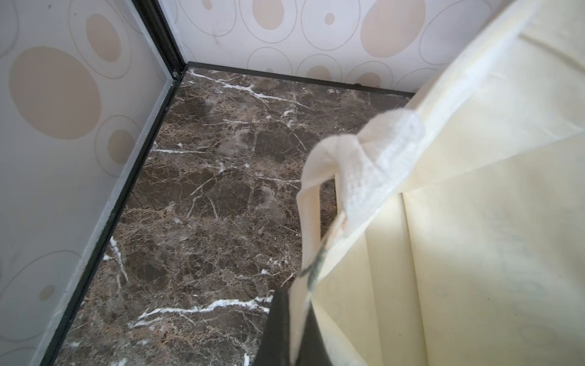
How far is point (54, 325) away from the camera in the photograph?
0.938ft

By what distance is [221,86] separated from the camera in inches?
16.49

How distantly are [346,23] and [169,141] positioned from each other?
37.5 centimetres

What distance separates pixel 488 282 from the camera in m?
0.205

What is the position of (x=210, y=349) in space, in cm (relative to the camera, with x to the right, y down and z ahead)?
(-9.7, 19.2, 25.3)

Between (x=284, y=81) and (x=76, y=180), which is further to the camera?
(x=284, y=81)

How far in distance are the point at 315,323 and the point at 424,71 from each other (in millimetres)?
520

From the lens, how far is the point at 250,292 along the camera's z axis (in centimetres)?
27.9

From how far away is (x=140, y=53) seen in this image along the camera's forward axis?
0.391m

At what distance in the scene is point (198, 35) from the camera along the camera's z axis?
42.0 centimetres

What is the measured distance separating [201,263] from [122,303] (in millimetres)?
104

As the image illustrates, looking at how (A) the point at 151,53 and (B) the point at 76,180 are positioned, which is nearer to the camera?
(B) the point at 76,180

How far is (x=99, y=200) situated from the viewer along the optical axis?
0.344 m

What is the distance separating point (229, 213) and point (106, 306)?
0.615 feet

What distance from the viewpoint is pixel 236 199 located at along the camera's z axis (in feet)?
1.080

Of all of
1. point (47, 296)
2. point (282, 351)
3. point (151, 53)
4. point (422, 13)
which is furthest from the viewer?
point (151, 53)

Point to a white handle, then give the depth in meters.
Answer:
[376,152], 0.066 meters

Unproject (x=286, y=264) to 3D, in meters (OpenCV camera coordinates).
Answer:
(-0.005, 0.109, 0.294)
